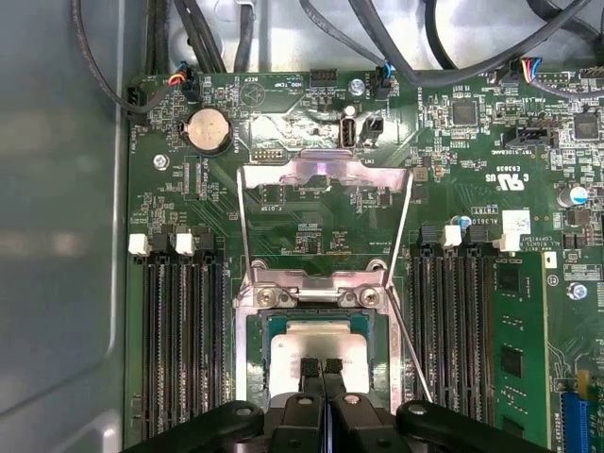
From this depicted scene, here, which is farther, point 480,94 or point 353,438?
point 480,94

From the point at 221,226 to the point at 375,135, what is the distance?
0.084 m

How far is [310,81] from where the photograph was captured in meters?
0.180

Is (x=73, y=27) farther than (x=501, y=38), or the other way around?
(x=501, y=38)

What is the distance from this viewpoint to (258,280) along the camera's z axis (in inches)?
6.73

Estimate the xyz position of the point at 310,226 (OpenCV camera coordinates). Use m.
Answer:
(0.005, -0.002, 0.177)

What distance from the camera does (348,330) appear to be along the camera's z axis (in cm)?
16.5

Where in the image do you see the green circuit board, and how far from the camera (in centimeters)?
(284, 124), 18.0 centimeters

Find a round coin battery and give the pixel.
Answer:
(209, 128)

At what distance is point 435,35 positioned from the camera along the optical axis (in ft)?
0.606

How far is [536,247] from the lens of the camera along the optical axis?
0.174 m

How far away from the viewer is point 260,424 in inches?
4.00

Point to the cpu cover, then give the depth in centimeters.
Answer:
(326, 170), 17.2 centimeters

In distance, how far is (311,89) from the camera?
0.595 ft

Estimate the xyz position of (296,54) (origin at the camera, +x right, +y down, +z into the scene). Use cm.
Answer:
(-0.2, -9.3, 19.7)

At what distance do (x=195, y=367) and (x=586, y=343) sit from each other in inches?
7.09

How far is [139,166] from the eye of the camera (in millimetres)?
180

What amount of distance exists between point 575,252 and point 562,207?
22 millimetres

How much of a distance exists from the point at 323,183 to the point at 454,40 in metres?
0.108

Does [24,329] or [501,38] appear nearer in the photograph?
[24,329]
